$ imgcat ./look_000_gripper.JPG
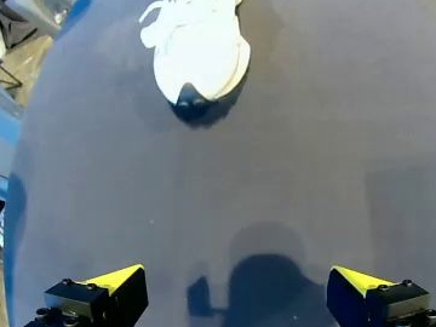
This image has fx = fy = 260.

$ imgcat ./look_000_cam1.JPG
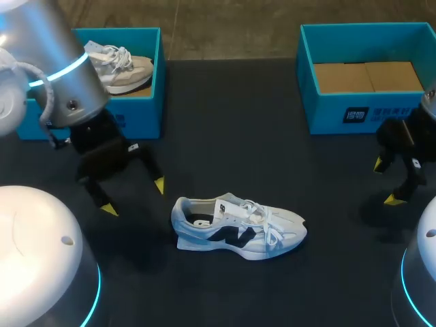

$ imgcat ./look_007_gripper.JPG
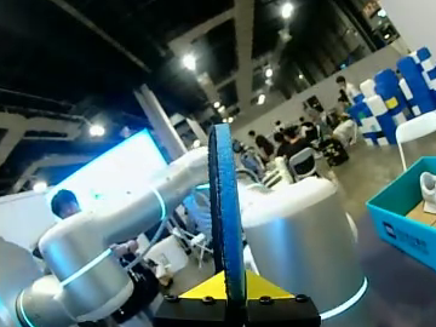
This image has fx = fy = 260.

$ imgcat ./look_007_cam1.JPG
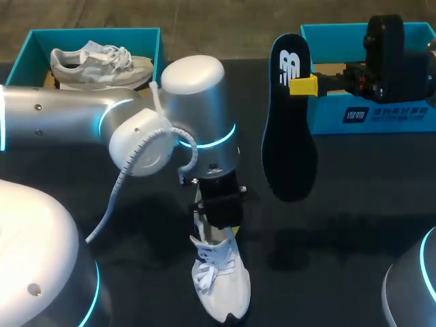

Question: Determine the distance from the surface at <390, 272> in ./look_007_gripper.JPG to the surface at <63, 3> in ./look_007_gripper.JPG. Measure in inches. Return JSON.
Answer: {"value_in": 182.0}

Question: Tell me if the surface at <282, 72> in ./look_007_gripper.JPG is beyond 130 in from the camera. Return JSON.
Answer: {"value": true}

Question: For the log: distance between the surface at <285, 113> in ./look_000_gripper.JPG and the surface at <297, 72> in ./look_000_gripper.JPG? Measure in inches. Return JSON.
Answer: {"value_in": 2.3}

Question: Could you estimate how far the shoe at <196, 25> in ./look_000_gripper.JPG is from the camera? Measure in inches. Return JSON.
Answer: {"value_in": 8.8}

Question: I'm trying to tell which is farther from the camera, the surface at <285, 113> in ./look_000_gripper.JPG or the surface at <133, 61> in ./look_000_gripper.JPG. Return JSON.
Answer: {"value": "surface at <133, 61> in ./look_000_gripper.JPG"}

